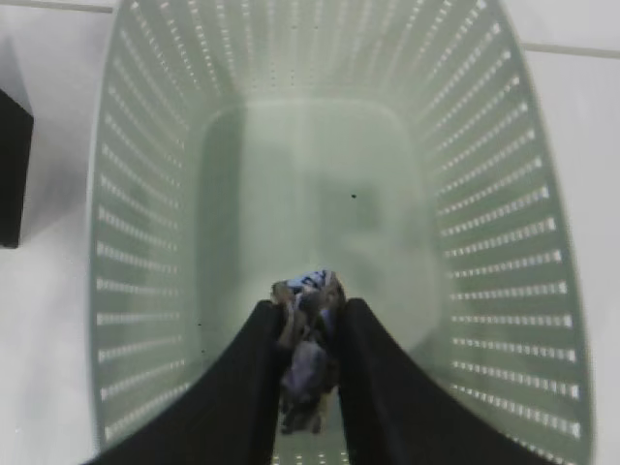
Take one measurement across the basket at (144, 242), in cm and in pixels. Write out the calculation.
Real size ≈ 15.7 cm
Edge pixels: (91, 232), (563, 232)
Size in pixels = 563 − 91 = 472 px
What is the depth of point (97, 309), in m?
0.15
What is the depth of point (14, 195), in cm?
23.2
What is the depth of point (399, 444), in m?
0.06
